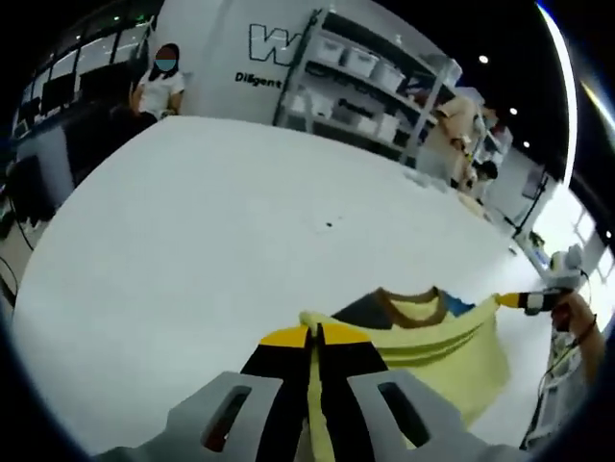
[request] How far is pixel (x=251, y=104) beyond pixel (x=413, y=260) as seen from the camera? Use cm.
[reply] About 157.6 centimetres
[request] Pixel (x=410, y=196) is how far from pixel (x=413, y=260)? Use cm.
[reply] About 34.2 centimetres
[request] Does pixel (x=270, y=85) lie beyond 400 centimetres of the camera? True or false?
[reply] False
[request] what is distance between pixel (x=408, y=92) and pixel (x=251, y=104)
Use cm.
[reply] About 213.4 centimetres
